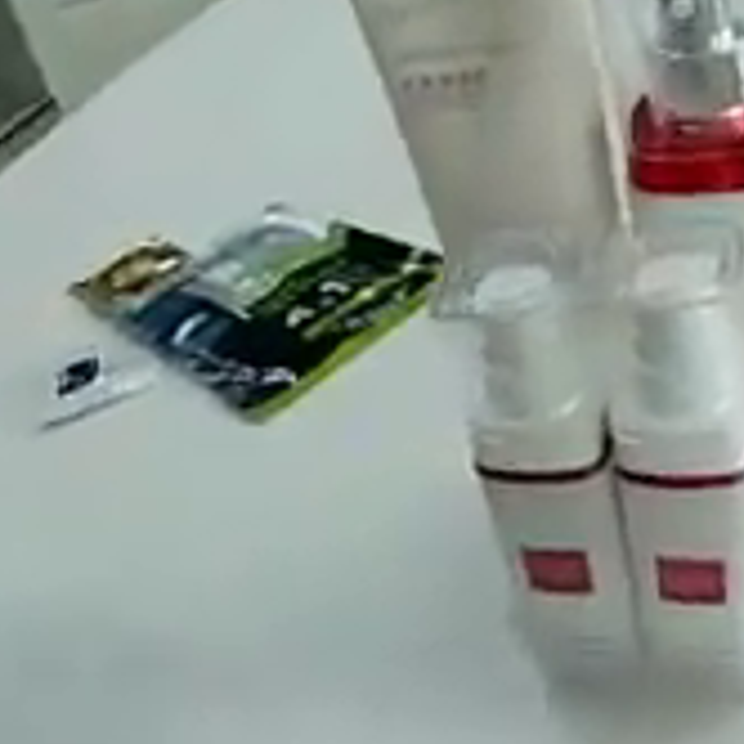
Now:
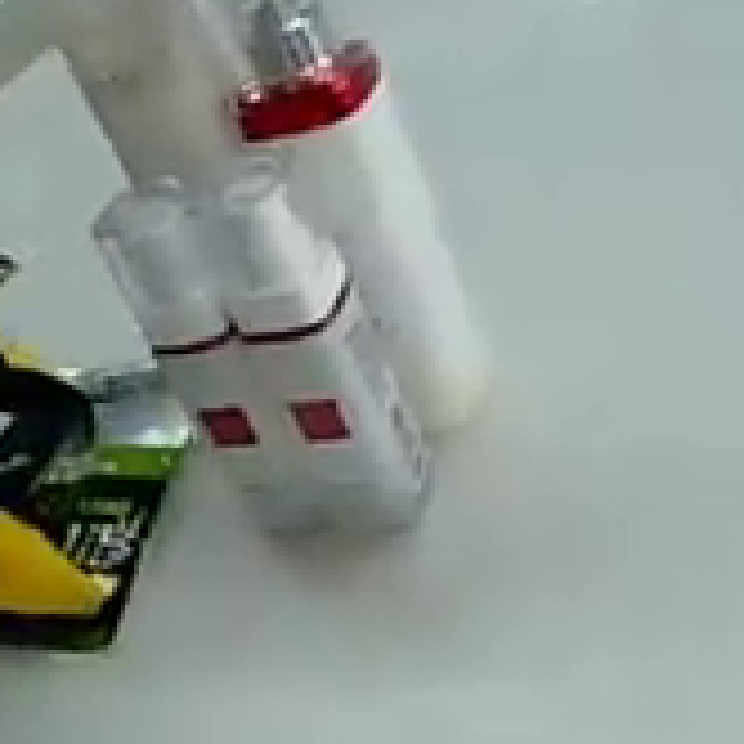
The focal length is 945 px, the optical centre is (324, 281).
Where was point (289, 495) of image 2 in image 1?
[605, 648]
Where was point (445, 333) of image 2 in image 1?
out of view
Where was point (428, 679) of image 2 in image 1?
out of view
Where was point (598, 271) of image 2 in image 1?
out of view
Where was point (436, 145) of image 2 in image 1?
hidden
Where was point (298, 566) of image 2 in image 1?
[596, 729]
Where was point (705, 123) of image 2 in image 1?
out of view
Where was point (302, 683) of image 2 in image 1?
out of view
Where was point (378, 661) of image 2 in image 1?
out of view
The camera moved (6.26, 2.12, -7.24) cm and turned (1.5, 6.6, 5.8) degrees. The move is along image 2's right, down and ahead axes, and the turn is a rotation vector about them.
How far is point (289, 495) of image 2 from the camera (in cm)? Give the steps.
Same point in image 1: (605, 648)
Lens distortion: too large to triangulate
Depth ≈ 28.2 cm
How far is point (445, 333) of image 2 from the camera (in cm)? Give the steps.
Same point in image 1: out of view, so can't triangulate
Depth ≈ 29.5 cm
